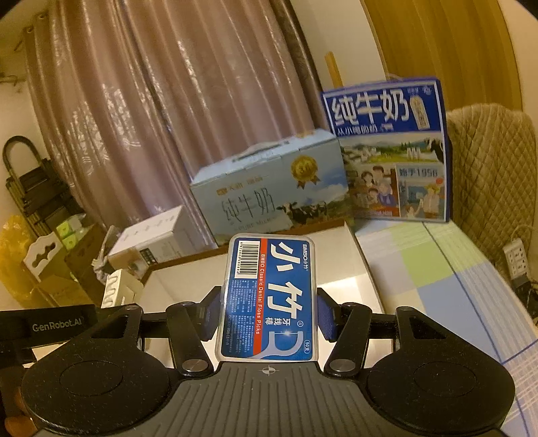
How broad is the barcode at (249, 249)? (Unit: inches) Close to 0.5 inches.
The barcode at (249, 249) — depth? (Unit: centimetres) About 14.0 centimetres.
